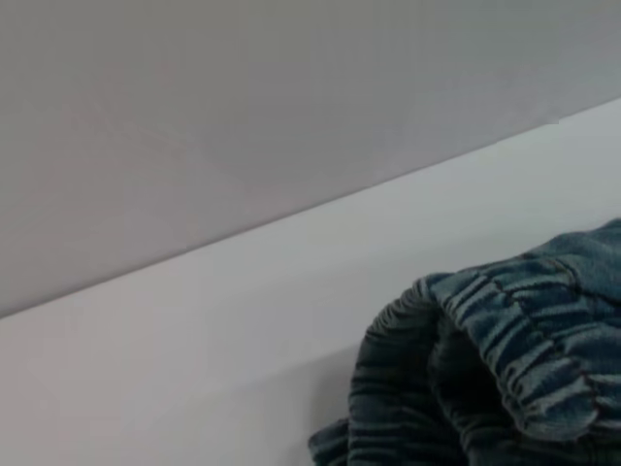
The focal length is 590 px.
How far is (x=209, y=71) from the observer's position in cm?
24.5

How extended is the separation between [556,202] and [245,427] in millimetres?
189

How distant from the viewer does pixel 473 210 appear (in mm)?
310

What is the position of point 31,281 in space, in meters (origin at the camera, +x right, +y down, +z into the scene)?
(-0.138, 0.023, 0.302)

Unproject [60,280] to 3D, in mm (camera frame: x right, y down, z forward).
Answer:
(-125, 23, 307)

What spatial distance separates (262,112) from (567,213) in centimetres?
15.9

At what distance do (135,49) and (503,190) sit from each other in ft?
0.64

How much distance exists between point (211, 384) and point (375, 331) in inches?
4.31

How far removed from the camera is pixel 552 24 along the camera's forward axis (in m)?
0.28

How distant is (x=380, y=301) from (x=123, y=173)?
134 millimetres

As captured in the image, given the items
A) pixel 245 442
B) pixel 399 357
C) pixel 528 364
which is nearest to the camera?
pixel 528 364

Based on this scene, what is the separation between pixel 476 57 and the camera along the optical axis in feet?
0.93

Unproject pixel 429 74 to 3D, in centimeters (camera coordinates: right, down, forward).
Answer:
(5.9, -7.7, 28.1)

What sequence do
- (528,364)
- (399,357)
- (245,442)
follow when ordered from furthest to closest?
(245,442) > (399,357) > (528,364)

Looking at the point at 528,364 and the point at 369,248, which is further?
the point at 369,248

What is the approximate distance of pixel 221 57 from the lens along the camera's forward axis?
0.793ft

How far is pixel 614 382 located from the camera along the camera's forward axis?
0.13m

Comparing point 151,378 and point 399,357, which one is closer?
point 399,357

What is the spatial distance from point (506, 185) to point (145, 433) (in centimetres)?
21.7

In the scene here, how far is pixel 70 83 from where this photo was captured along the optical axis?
0.756 ft

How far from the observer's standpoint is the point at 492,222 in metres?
0.30

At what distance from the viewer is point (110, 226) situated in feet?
0.95
